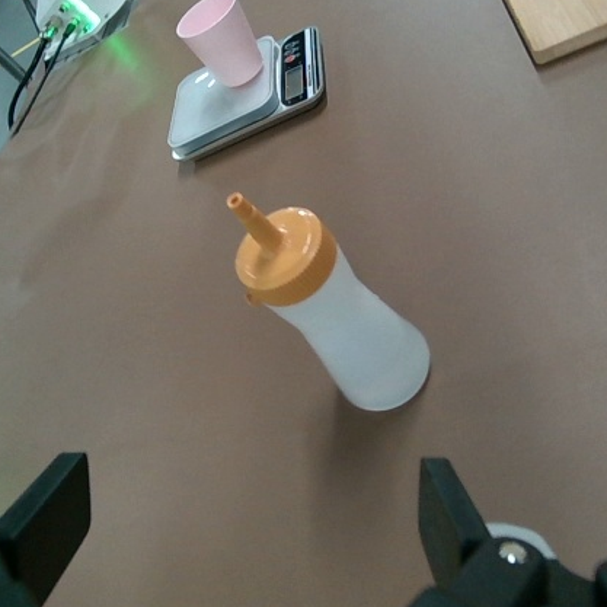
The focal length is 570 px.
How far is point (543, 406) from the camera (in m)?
0.338
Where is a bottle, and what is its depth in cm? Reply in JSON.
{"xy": [290, 264], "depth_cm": 26.5}
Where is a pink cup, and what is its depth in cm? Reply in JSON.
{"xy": [216, 31], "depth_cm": 59.4}
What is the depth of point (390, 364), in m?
0.349
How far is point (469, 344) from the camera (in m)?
0.384
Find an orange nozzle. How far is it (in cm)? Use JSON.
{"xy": [265, 232], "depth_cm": 26.7}
